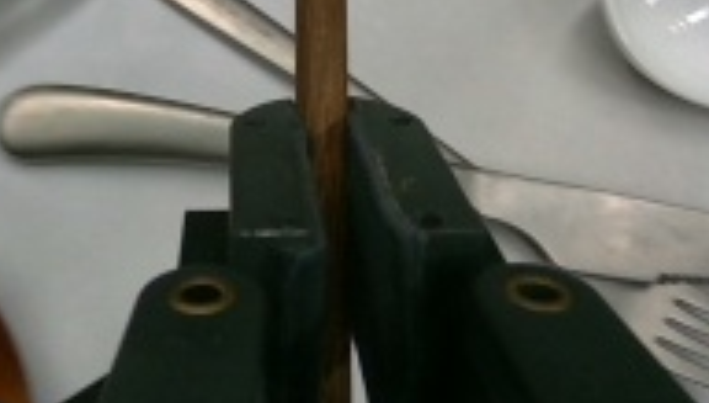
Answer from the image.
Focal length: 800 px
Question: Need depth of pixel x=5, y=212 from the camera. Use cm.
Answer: Approximately 17.8 cm.

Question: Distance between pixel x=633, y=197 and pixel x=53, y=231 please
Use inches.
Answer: approx 5.6 in

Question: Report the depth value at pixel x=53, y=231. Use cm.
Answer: It's 17.9 cm away.

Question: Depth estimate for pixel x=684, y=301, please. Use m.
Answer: Roughly 0.215 m.

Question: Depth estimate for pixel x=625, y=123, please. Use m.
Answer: Roughly 0.230 m from the viewpoint.

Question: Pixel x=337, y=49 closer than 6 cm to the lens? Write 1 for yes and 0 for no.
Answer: 0

